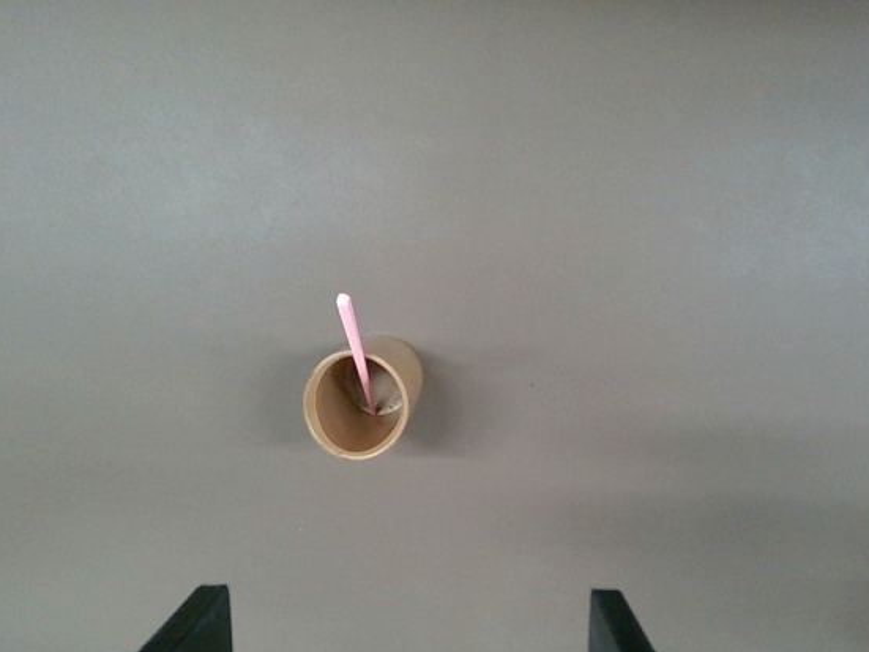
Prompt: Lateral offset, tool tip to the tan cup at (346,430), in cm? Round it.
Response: left 8 cm

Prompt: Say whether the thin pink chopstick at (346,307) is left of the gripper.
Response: yes

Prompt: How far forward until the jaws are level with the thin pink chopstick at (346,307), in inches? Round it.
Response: 8 in

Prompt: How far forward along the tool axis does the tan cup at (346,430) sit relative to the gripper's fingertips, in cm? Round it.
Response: 34 cm

